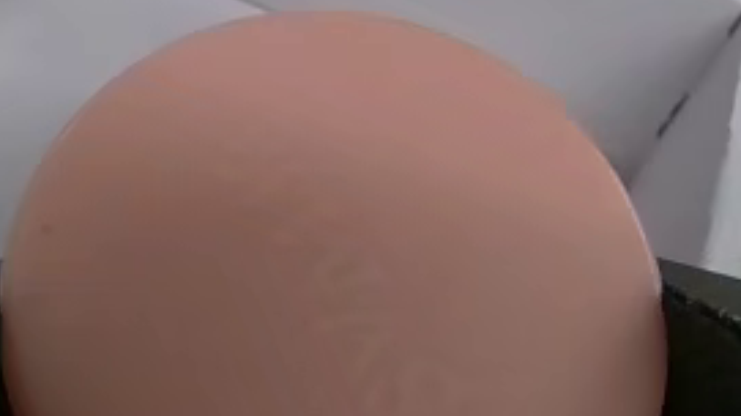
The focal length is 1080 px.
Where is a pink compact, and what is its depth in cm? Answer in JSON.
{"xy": [334, 332], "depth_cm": 7.7}
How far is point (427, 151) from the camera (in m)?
0.086
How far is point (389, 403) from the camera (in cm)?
7.5
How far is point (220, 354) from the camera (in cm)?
7.6
